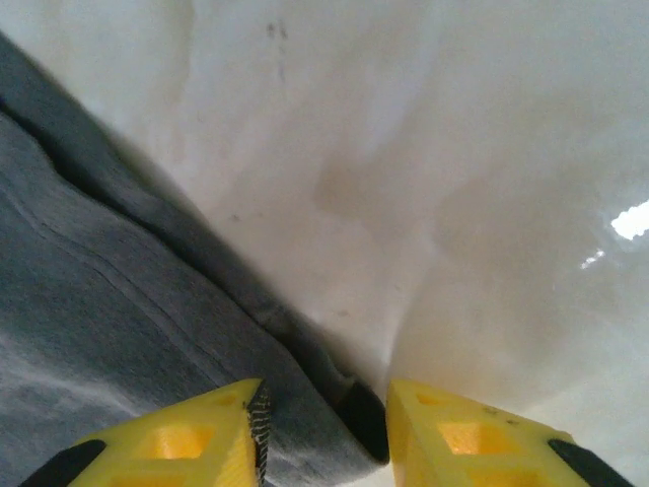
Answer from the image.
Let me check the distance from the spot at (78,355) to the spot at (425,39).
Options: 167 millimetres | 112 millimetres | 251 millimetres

112 millimetres

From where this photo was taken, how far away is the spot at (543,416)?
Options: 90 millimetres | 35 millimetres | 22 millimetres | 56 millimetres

90 millimetres

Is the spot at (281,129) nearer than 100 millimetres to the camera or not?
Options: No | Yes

Yes

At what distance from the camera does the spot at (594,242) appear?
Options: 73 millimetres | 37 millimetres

73 millimetres

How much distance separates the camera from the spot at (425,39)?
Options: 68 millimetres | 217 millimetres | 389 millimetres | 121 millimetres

68 millimetres

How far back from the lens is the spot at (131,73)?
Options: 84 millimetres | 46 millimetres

84 millimetres

